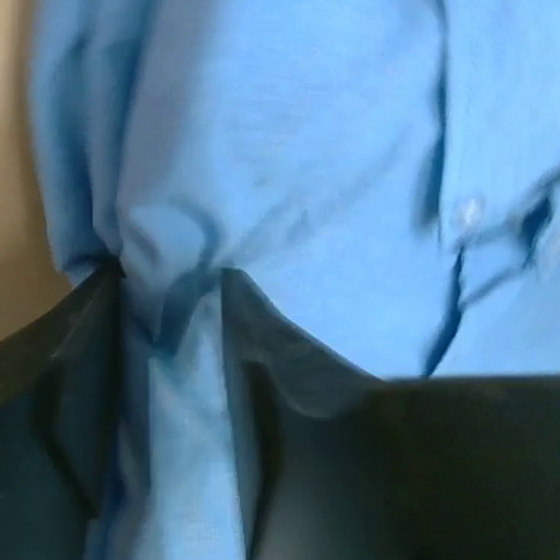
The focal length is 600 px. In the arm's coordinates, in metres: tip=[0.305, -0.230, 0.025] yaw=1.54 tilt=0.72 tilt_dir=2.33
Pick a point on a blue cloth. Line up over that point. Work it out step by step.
Blue cloth: at (336, 69)
Spot straight below the gripper: (170, 278)
Offset right in the image ≈ 0.051 m
Offset up in the image ≈ 0.048 m
Image right, in the arm's axes = (cos(yaw), sin(yaw)) = (cos(1.54), sin(1.54)) = (0.031, 1.000)
Image up, in the arm's axes = (-sin(yaw), cos(yaw)) = (-1.000, 0.031)
Move = offset right × image right + offset up × image up = 0.051 × (0.031, 1.000) + 0.048 × (-1.000, 0.031) = (-0.046, 0.052) m
Goal = tip + move = (0.305, -0.230) + (-0.046, 0.052) = (0.259, -0.178) m
Distance to move = √((-0.046)² + 0.052²) = 0.069 m
Lined up before the move (within 0.02 m)? 0.069 ≥ 0.02, so no
